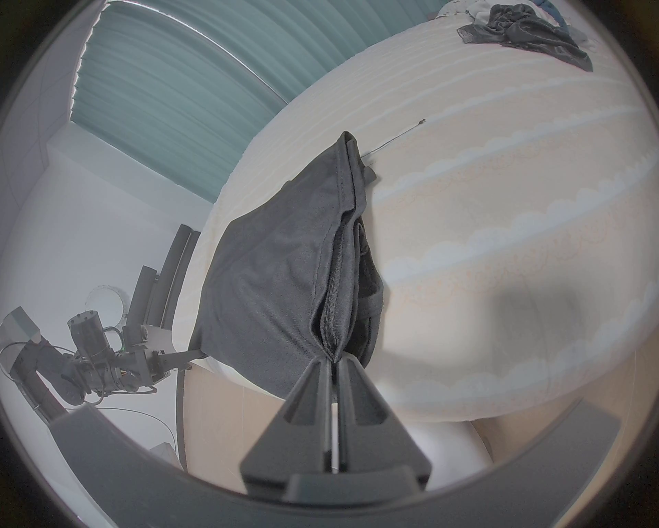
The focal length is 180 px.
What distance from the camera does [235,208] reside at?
1.549ft

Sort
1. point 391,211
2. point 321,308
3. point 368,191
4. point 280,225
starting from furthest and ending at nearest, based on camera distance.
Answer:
point 280,225, point 368,191, point 391,211, point 321,308

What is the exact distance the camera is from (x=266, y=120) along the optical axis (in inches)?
50.83

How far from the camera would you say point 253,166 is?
0.555 meters

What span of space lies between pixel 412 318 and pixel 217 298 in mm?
266

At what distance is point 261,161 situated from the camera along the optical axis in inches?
20.44

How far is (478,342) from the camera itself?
0.071m

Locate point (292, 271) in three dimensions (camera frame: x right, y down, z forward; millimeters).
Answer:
(-34, 6, 160)

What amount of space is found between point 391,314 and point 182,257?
2342 millimetres

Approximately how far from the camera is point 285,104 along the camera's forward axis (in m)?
1.181

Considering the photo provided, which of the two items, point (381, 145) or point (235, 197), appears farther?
point (235, 197)

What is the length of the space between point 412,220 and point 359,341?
9.1 cm

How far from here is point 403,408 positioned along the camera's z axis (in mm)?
83

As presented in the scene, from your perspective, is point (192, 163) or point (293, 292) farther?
point (192, 163)

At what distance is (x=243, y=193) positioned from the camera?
1.581 feet

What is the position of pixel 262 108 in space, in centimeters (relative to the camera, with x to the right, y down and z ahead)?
(-58.0, -136.1, 118.5)

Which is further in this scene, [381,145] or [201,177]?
[201,177]

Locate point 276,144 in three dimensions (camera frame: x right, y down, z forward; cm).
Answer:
(-16.7, -38.3, 49.0)

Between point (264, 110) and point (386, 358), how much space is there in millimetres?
1886

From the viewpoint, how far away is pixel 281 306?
0.502ft

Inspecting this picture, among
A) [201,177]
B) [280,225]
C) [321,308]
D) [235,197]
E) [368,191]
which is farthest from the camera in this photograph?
[201,177]

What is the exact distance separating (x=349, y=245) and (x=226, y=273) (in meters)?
0.218

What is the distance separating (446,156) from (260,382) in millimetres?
264
